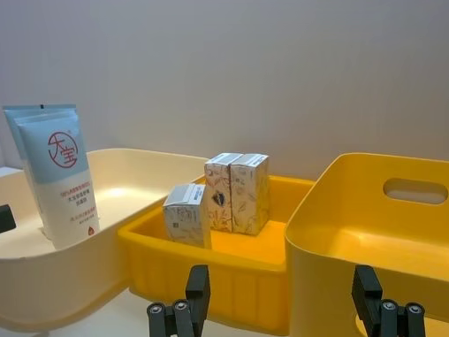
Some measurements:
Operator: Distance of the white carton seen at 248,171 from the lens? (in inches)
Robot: The white carton seen at 248,171 sits about 17.2 inches away.
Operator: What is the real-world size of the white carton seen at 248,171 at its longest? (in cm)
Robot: Roughly 10.7 centimetres at its longest.
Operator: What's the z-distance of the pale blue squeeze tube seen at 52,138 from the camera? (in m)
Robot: 0.344 metres, roughly.
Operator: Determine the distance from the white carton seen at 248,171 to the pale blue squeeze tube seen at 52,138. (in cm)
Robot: Around 21.5 centimetres.
